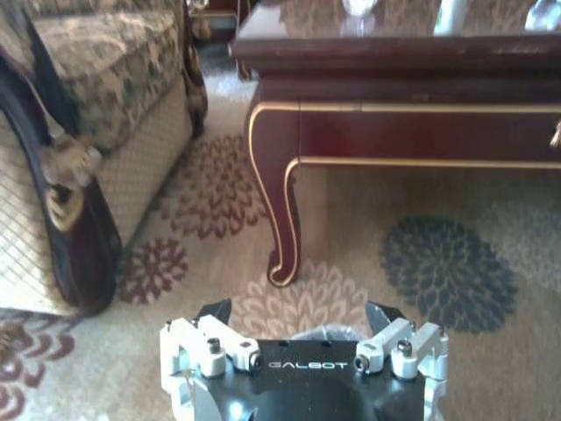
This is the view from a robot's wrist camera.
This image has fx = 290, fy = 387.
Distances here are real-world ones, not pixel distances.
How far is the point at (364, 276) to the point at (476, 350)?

around 30.4 cm

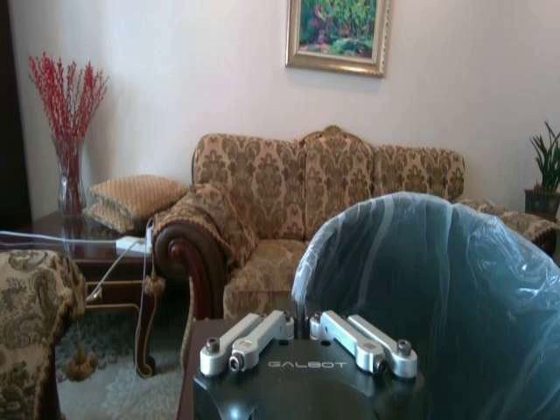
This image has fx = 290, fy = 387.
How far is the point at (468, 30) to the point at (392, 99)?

around 79.8 cm

